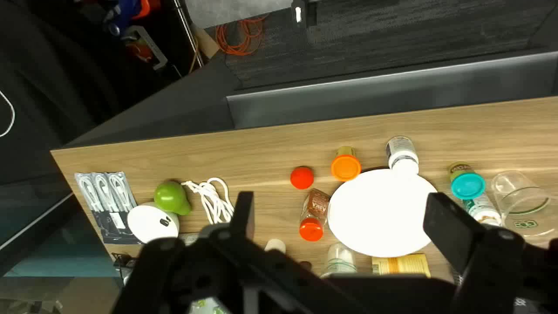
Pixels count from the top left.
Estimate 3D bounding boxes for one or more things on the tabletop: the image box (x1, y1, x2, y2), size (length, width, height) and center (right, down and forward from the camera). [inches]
1. white round container: [386, 136, 419, 174]; [1.6, 1.1, 3.3]; [8.1, -0.3, 21.2] in
2. jar with orange lid: [331, 146, 361, 182]; [1.9, 1.8, 2.2]; [4.9, 0.3, 23.0] in
3. jar with orange lid: [299, 188, 330, 242]; [1.8, 1.8, 4.3]; [2.7, 4.2, 24.4] in
4. red ball: [290, 167, 314, 189]; [1.7, 1.4, 1.7]; [1.9, 1.3, 24.6] in

